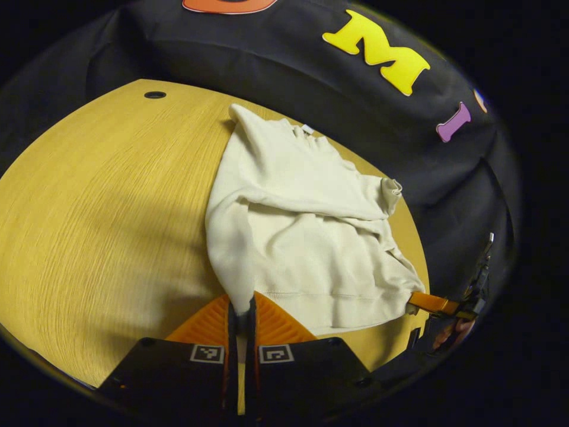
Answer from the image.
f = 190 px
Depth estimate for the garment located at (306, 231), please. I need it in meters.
0.221 m
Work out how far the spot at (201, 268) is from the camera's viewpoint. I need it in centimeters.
15.7 cm
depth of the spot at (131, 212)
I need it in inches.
5.7 in
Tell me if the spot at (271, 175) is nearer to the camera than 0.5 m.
yes
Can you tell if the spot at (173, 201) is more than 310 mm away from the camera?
no
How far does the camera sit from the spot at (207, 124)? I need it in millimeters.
288 mm
